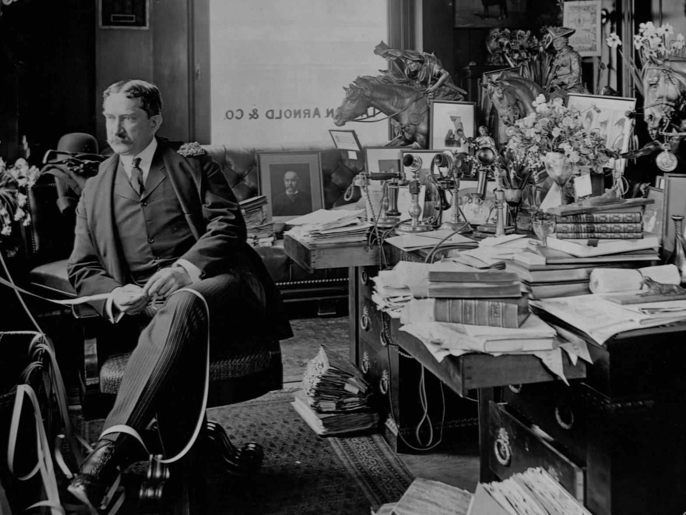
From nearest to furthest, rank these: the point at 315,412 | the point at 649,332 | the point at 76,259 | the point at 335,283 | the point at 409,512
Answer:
the point at 649,332
the point at 409,512
the point at 76,259
the point at 315,412
the point at 335,283

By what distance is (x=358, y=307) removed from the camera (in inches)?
138

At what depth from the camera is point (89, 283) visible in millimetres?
2569

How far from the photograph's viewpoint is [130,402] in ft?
7.39

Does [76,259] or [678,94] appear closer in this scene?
[76,259]

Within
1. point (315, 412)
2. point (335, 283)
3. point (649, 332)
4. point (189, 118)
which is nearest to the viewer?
point (649, 332)

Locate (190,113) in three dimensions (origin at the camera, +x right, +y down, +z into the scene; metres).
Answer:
(-1.35, -1.28, 6.55)

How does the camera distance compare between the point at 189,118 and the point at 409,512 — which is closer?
the point at 409,512

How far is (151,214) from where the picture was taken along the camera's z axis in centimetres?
268

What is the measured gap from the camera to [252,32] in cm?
675

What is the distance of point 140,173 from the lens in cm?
269

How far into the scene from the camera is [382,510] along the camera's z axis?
228 cm

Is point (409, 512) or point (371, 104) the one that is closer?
point (409, 512)

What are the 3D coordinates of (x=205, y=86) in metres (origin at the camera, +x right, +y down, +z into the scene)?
(-1.24, -1.54, 6.64)

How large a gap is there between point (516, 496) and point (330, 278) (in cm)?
355

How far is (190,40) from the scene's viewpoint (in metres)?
6.53

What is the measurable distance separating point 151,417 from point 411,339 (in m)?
0.93

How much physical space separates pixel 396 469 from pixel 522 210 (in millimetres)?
1081

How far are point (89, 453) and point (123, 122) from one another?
1.14 m

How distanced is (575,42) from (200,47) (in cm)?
331

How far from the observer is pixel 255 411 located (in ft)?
11.5

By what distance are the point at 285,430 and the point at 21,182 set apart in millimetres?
1540

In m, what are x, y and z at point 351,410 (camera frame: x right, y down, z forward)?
(0.04, 0.65, 3.21)
